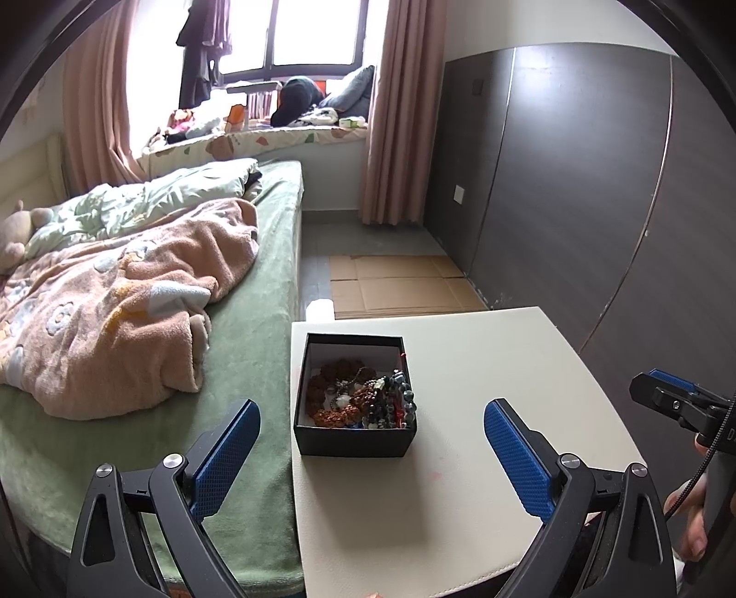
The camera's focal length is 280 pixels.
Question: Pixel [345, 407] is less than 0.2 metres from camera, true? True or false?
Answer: False.

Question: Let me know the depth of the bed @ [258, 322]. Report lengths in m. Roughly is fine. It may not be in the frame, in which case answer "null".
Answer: 0.38 metres or so.

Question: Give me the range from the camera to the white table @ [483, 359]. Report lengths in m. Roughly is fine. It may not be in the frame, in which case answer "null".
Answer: It's 0.36 metres away.

